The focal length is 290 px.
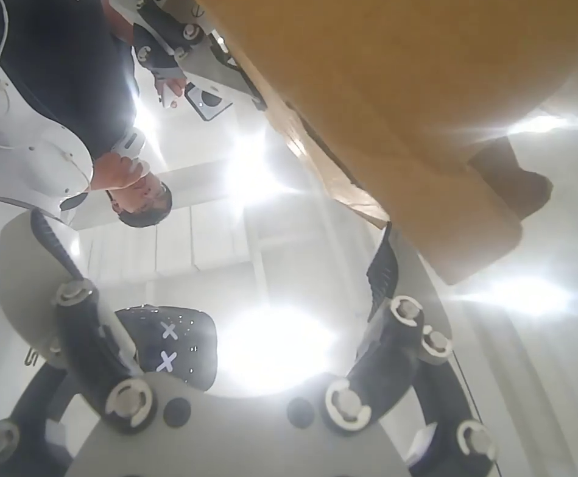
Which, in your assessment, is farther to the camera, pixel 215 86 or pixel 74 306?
pixel 215 86

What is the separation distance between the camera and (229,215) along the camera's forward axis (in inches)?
256.48

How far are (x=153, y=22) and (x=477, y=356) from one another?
4.944 m

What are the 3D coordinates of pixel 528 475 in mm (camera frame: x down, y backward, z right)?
(2443, -3234, 2478)

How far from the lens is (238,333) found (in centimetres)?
494.4

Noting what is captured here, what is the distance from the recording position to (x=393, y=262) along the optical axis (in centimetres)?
11.2

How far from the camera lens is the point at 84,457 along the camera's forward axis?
0.160 feet

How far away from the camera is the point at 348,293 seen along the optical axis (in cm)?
551.7

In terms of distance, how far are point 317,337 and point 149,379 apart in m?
5.282

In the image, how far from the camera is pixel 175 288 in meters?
5.403

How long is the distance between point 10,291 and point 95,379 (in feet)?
0.115

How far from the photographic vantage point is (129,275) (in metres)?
5.392

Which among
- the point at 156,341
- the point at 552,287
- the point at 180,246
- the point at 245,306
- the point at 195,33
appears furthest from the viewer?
the point at 180,246

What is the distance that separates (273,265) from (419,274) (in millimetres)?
5756

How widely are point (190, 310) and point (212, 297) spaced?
5009 mm

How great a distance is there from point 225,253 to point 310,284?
178.9 cm

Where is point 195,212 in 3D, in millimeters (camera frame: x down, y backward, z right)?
(-598, -6552, -2168)

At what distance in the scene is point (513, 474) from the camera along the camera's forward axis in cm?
324.6

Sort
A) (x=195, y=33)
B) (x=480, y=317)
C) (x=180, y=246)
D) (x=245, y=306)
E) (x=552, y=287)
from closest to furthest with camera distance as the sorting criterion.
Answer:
(x=195, y=33) → (x=552, y=287) → (x=480, y=317) → (x=245, y=306) → (x=180, y=246)

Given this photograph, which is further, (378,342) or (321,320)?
(321,320)

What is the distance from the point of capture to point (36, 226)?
7.7cm

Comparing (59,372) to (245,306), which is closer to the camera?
(59,372)

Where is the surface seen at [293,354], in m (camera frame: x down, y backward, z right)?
(1.849, -4.890, 0.059)
